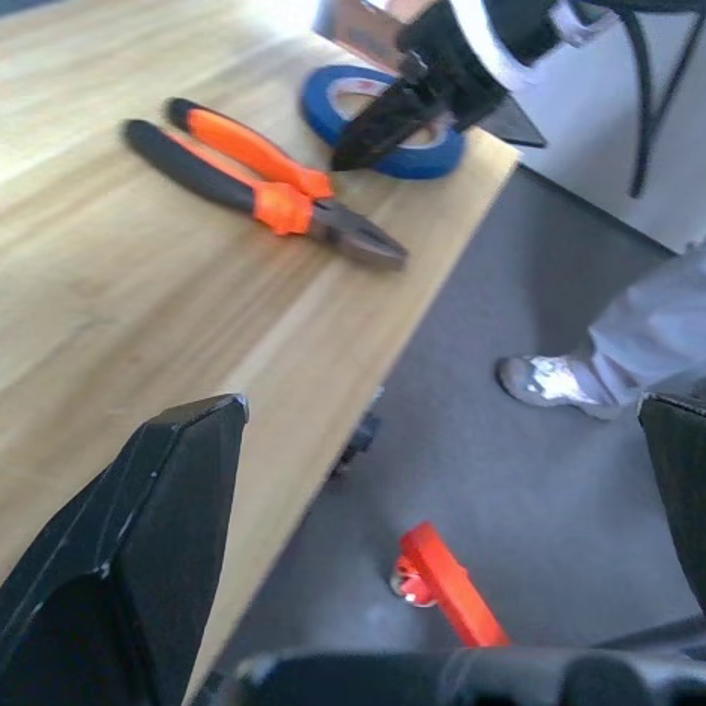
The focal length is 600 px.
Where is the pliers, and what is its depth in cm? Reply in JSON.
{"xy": [295, 202], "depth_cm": 29.1}
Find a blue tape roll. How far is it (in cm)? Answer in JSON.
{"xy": [412, 161], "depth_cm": 36.5}
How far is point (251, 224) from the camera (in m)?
0.30
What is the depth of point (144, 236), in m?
0.27
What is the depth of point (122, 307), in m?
0.24
